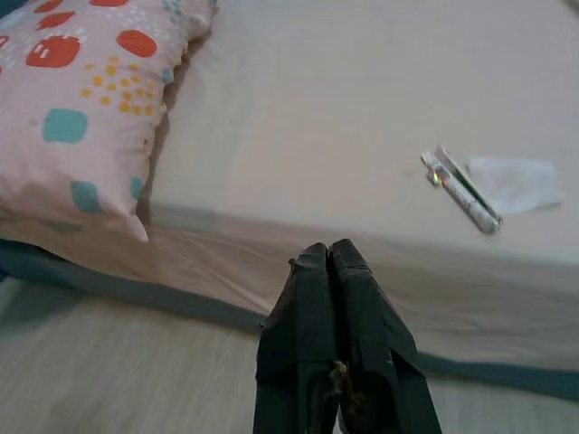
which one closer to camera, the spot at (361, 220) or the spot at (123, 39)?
the spot at (361, 220)

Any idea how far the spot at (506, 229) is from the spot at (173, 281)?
roughly 48.9 cm

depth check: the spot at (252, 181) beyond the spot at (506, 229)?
yes

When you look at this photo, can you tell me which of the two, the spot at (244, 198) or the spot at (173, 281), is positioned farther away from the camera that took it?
the spot at (173, 281)

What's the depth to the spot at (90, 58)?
roughly 48.7 cm

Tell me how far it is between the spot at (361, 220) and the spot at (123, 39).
roughly 42.9 cm

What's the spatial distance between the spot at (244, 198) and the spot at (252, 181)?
roughly 3.0 cm

